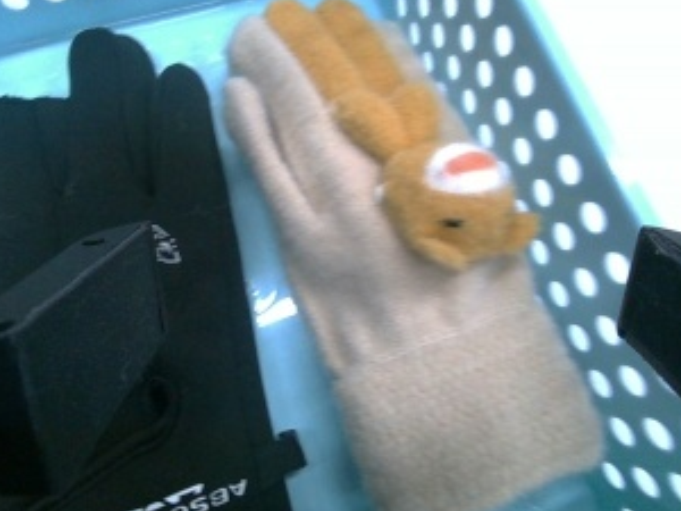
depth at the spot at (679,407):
123 millimetres.
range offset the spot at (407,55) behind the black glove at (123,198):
33 millimetres.
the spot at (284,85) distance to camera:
176 millimetres.
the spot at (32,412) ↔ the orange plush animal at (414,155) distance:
114 millimetres.
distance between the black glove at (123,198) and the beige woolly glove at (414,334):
104 millimetres.
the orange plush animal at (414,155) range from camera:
146 millimetres.
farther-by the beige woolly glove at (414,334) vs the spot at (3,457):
84 millimetres.
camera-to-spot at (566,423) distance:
143 millimetres.
